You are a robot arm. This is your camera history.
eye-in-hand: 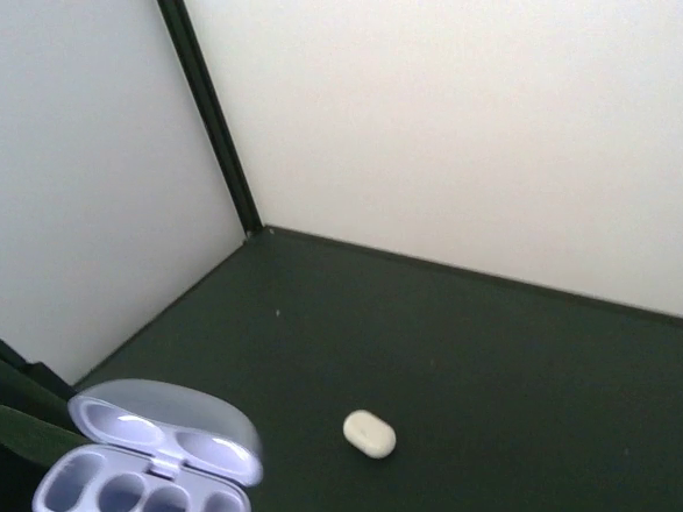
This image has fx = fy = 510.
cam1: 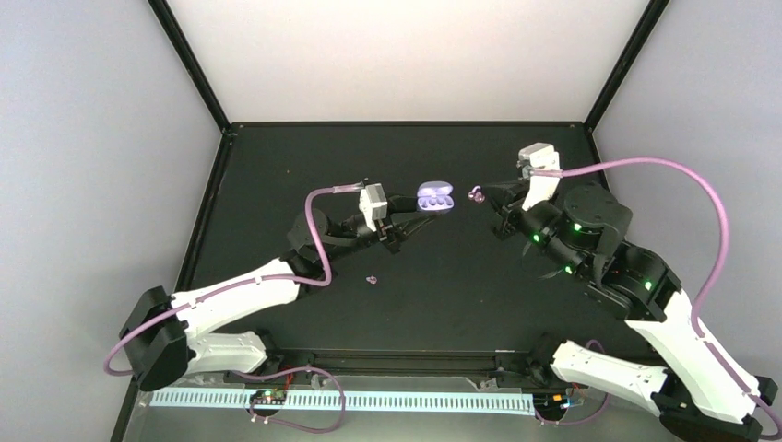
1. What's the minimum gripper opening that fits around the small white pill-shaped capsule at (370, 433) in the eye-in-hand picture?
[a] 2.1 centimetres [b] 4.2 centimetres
[b]
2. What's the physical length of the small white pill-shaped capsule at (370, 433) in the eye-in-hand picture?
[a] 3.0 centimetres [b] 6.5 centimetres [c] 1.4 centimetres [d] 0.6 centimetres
[b]
